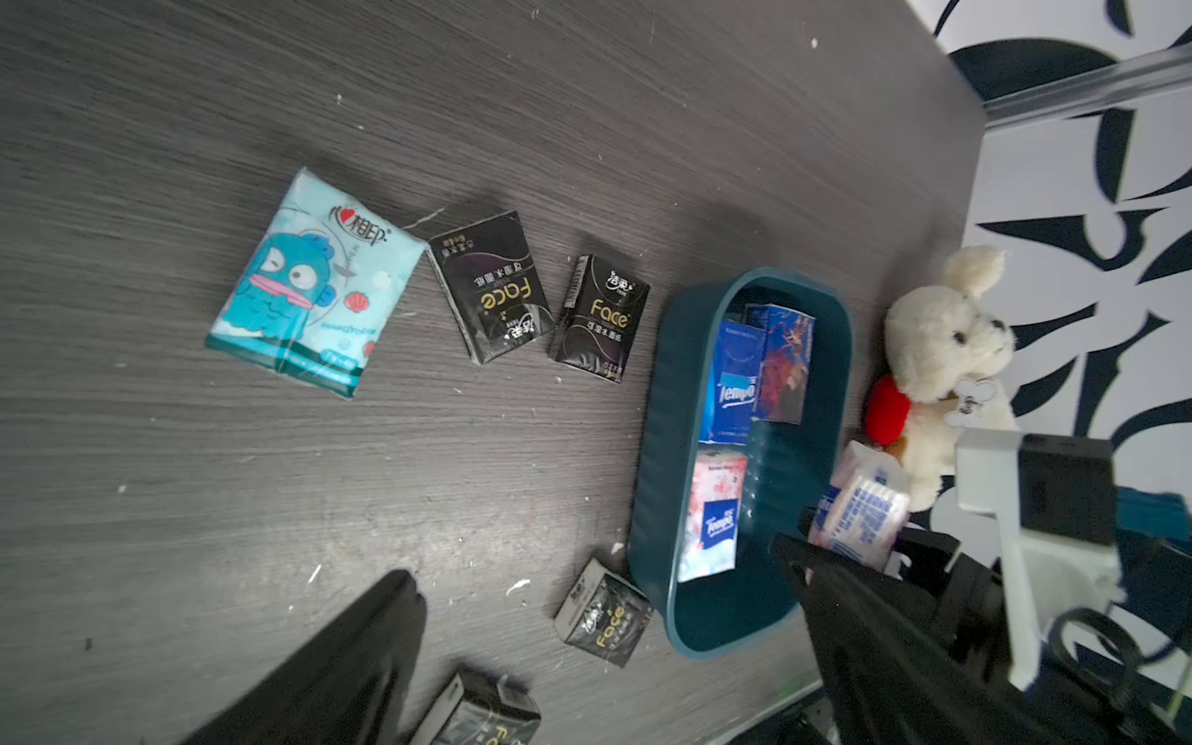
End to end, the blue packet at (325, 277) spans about 2.8 in.
